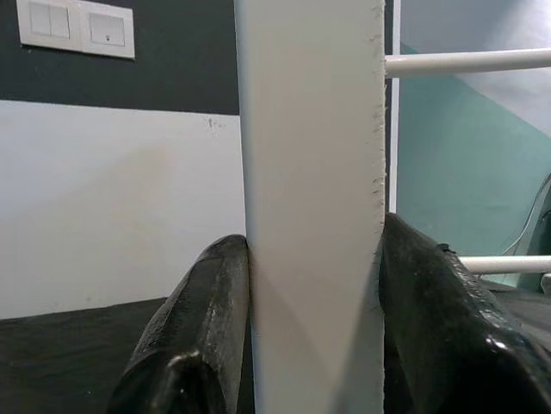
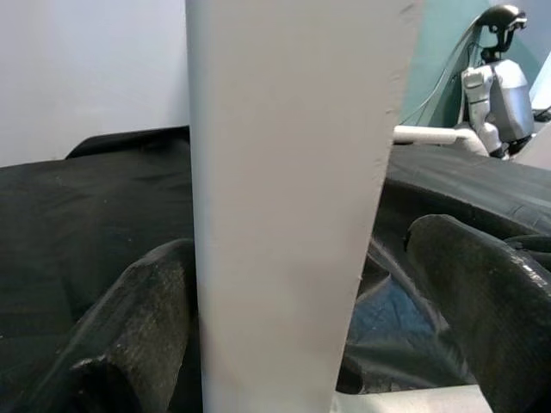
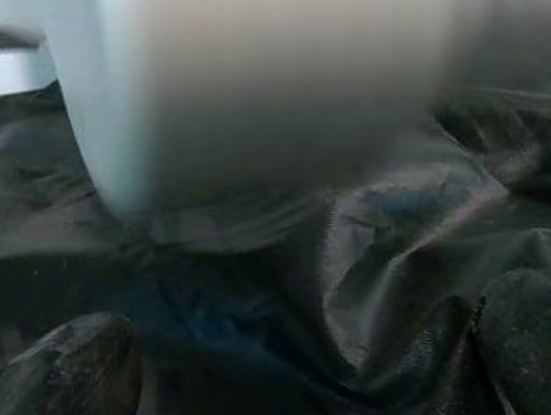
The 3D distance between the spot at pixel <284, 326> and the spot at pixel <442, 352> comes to 3.2 centimeters.
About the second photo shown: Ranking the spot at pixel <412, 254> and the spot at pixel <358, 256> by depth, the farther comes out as the spot at pixel <412, 254>.
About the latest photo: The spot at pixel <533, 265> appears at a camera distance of 12.5 centimeters.
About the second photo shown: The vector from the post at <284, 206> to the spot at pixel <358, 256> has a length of 2.1 centimeters.
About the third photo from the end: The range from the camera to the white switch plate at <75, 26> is 50.6 centimeters.
